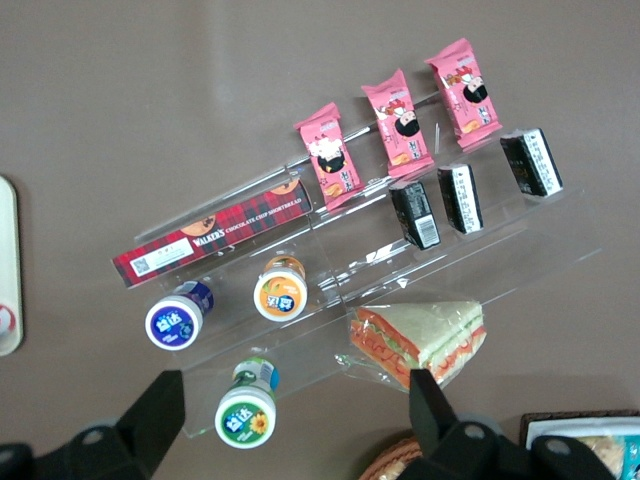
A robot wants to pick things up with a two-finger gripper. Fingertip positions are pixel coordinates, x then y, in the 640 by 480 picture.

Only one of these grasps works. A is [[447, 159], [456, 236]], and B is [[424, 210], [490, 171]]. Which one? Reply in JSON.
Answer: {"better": "A", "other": "blocked"}

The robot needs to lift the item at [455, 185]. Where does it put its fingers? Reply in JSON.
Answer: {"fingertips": [[427, 168], [486, 212]]}

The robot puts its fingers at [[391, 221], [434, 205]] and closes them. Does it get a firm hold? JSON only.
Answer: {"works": true}

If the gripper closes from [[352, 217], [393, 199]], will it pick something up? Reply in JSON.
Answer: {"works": false, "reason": "finger_hits_object"}

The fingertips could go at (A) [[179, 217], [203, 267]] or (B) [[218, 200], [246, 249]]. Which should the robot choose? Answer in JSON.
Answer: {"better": "B", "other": "blocked"}

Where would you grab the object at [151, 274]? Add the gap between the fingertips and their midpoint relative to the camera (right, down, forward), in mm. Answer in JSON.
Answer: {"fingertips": [[206, 207], [228, 254]], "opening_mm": 63, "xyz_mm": [-130, -12, 471]}

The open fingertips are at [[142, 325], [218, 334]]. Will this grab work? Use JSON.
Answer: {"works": true}

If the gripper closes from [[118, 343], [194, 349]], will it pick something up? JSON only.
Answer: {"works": false, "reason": "slips"}

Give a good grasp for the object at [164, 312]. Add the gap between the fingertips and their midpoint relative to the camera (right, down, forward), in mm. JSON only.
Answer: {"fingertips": [[155, 292], [208, 337]], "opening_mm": 76, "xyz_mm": [-157, 82, 425]}

